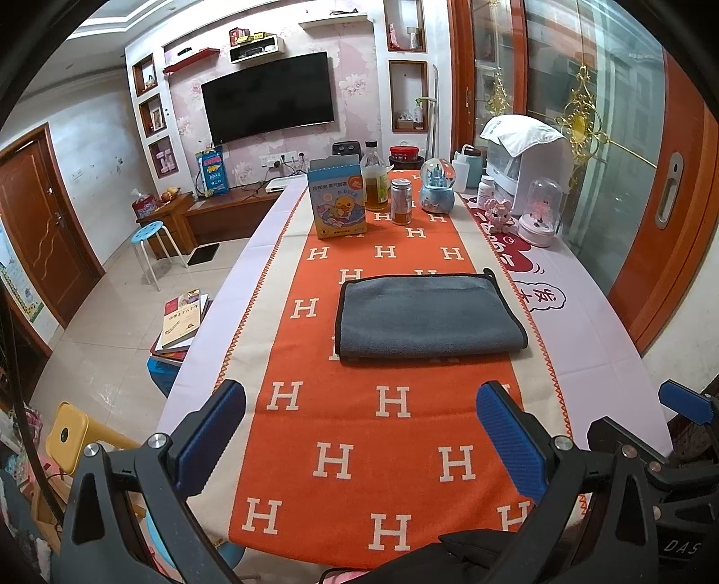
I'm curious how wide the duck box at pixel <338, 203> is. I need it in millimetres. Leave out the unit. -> 123
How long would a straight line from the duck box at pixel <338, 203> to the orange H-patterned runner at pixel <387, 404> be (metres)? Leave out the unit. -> 0.452
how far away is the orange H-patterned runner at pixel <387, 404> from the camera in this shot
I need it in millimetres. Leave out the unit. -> 348
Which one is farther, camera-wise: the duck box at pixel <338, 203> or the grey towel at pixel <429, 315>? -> duck box
